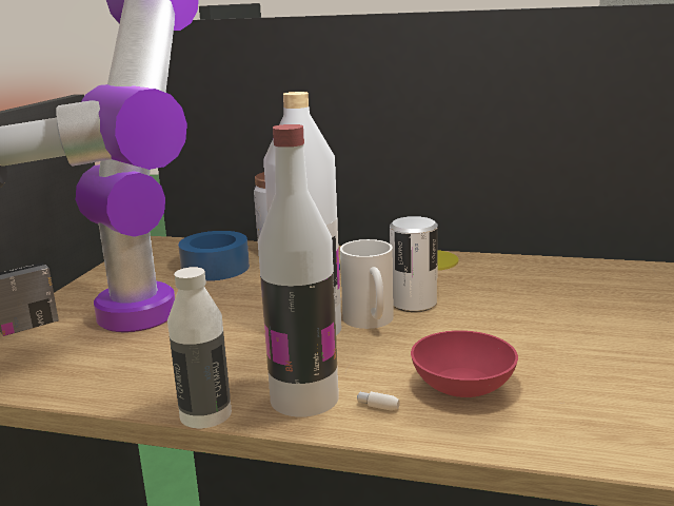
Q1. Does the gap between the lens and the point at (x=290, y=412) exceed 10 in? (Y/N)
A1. Y.

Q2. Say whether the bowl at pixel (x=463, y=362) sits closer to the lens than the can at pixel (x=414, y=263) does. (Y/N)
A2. Y.

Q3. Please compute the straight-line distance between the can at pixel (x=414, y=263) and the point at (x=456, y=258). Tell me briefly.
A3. Roughly 9.1 in in a straight line.

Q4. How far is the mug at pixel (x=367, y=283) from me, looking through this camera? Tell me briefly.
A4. It's 36.7 in away.

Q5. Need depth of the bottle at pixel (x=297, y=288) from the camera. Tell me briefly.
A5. Approximately 27.9 in.

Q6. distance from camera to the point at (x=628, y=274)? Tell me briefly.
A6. About 43.3 in.

